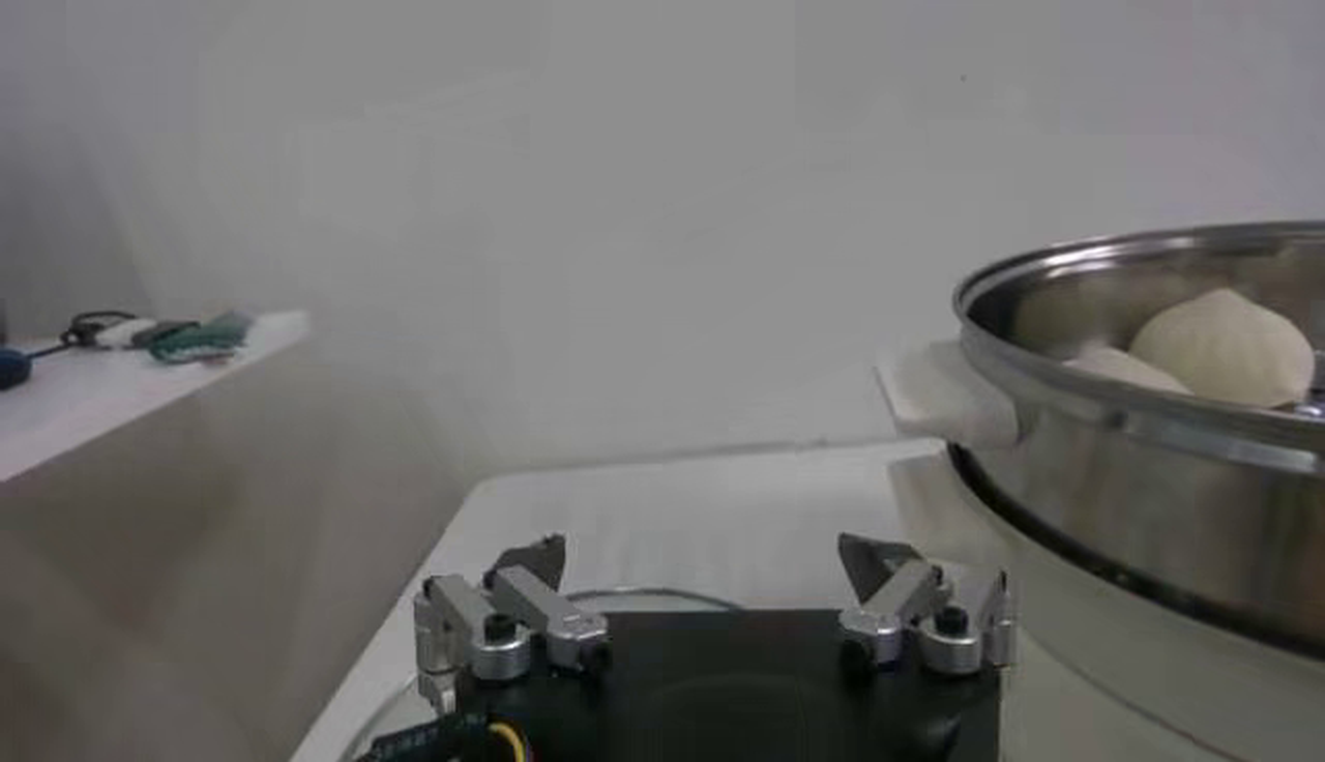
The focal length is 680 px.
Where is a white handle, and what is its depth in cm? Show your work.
Location: (945, 402)
Edges: (895, 420), (995, 386)
Size in pixels = √((995 - 895)² + (420 - 386)²) = 106 px
Real size ≈ 4.3 cm
Distance from the camera = focal length × real size / size in pixels = 680 × 4.3 / 106 = 27.6 cm
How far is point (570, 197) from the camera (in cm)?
61.9
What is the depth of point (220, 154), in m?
0.626
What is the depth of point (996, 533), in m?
0.284
